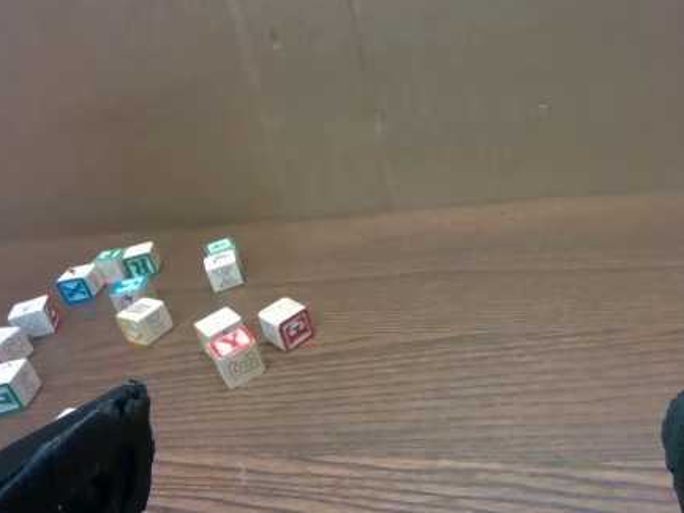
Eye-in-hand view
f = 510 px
Assuming grippers parked at each side edge of the image and the closer one picks things up, will the right gripper pick up the blue-edged cube at <79, 283>?
A: no
B: yes

A

Suppose each object is pasted where the other one was. Is the blue-edged cube at <79, 283> now to the left or right of the pale cube at <286, 322>?
A: left
B: right

B

Would a block dropped immediately to the image-left of the pale cube at <286, 322> crowd the space between the pale cube at <286, 322> and the white cube at <146, 321>?
A: yes
B: no

A

